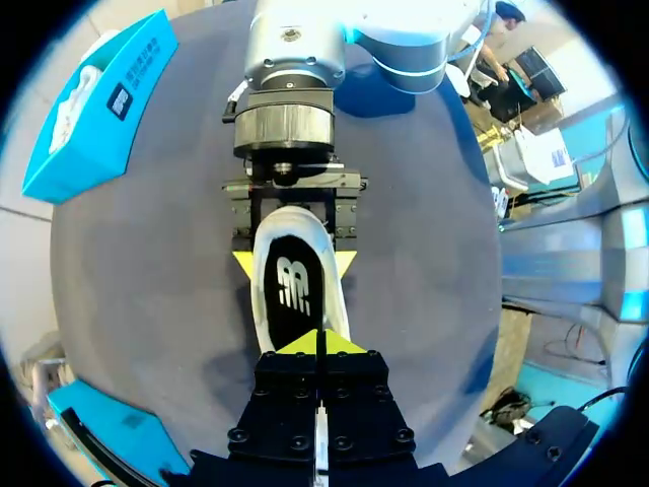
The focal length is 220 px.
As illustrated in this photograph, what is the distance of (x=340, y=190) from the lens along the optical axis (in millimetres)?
180

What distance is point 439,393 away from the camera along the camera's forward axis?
0.865ft

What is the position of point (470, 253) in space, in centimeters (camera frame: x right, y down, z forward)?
(23.5, 0.7, 28.5)

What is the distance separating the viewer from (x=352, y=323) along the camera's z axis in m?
0.25

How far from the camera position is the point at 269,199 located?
0.25 meters

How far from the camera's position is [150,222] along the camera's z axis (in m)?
0.22

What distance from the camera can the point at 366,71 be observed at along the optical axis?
0.934 ft

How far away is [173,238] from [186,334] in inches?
4.91

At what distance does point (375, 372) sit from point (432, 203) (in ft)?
0.91

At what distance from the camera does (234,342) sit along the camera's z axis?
0.758 ft

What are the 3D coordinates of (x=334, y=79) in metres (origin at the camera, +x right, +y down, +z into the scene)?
(0.010, -0.153, 0.151)

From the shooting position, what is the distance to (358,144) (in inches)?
10.62

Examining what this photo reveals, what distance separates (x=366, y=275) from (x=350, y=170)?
0.441ft

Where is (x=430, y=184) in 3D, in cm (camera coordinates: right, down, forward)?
(16.1, -9.6, 28.2)

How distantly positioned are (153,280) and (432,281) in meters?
0.38

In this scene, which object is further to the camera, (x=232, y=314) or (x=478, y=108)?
(x=478, y=108)

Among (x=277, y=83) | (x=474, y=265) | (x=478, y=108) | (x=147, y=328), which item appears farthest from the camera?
(x=478, y=108)

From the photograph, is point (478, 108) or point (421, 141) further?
point (478, 108)

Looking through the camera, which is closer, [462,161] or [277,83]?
[277,83]

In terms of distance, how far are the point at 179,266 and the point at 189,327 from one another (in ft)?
0.26

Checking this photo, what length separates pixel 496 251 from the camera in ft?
0.97

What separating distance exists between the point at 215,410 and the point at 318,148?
347 mm

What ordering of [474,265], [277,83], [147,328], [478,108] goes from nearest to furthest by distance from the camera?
1. [277,83]
2. [147,328]
3. [474,265]
4. [478,108]
